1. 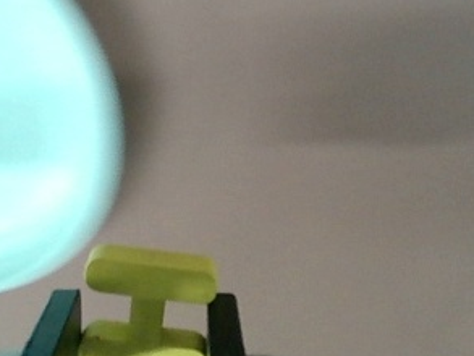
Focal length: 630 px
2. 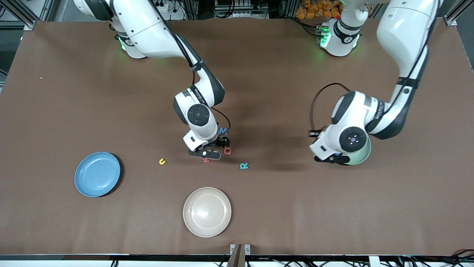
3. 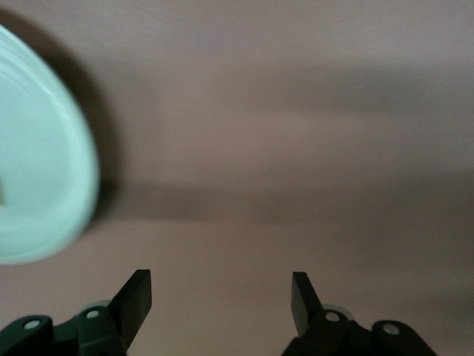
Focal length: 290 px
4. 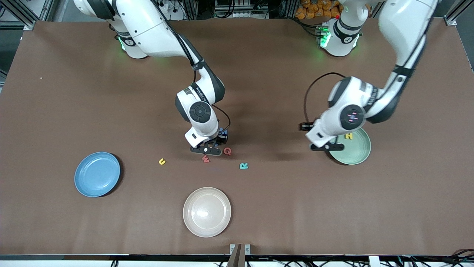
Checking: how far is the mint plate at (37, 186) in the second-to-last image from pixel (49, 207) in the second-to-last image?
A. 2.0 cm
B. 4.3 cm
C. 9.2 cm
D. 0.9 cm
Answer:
A. 2.0 cm
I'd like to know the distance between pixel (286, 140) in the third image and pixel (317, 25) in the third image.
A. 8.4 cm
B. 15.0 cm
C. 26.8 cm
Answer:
A. 8.4 cm
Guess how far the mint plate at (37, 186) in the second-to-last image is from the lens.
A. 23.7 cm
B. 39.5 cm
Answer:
A. 23.7 cm
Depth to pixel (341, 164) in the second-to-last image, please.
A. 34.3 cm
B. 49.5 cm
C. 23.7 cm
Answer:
C. 23.7 cm
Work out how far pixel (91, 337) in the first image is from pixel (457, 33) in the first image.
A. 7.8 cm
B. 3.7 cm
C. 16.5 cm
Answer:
C. 16.5 cm
